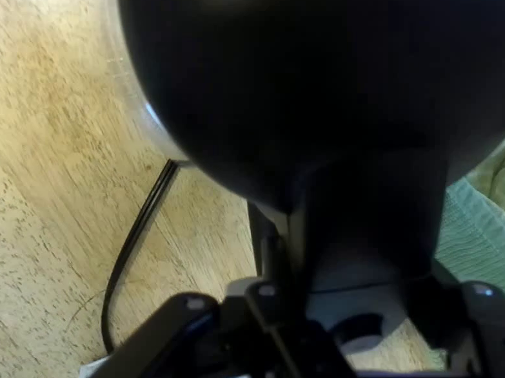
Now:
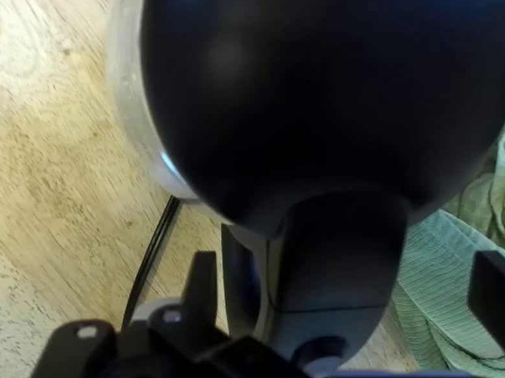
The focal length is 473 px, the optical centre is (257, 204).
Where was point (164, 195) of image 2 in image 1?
hidden
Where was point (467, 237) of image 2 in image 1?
[498, 219]
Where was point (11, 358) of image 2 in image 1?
[11, 294]
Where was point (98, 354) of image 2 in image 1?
on the gripper
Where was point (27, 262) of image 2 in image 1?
[38, 195]
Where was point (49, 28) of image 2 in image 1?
out of view
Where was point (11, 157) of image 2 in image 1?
[33, 80]
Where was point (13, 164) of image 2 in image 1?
[34, 88]
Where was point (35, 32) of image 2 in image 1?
out of view
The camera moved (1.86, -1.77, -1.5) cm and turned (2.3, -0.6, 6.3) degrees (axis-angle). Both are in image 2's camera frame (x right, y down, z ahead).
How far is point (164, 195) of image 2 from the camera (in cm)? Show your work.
In image 1: hidden, so can't triangulate
Estimated depth ~ 33.0 cm
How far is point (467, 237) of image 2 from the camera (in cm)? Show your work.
In image 1: (498, 219)
Lens distortion: small
With the camera's turn undone = (498, 219) rotated by (-2.3, 0.6, -6.3) degrees = (506, 211)
Shift in x = 506 - 467 = 39 px
Pixels from centre = 506 - 257 = 249 px
Depth = (focal length * move right - pixels from centre * move ahead) / shift = (473 * 1.86 - 249 * (-1.5)) / 39 = (879.78 - (-373.5)) / 39 = 1253.28 / 39 = 32.1 cm
